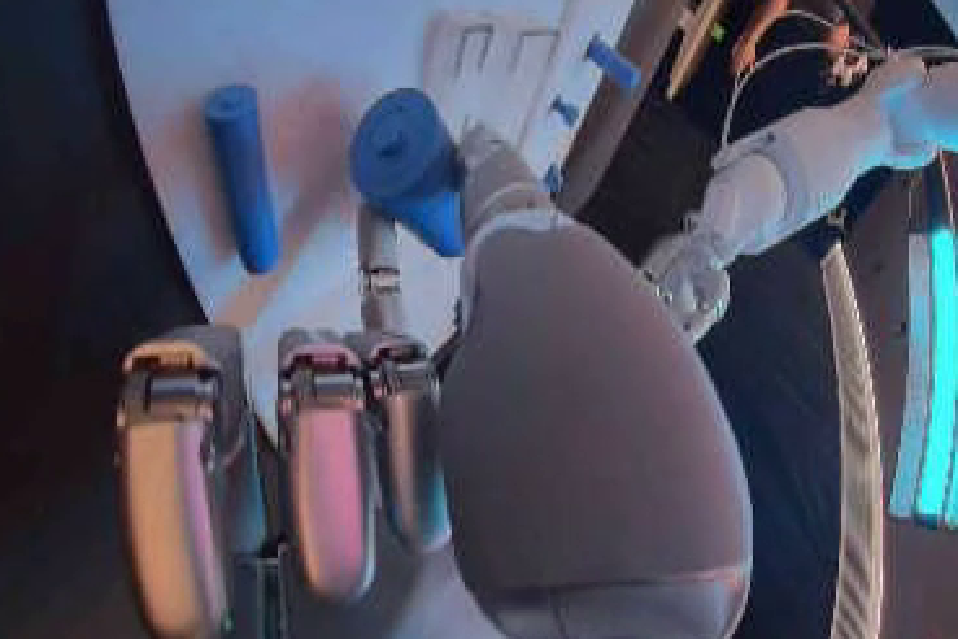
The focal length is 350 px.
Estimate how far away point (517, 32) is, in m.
0.141
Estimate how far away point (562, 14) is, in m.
0.189
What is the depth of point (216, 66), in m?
0.074
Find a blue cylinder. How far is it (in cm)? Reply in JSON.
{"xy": [242, 175], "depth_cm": 8.5}
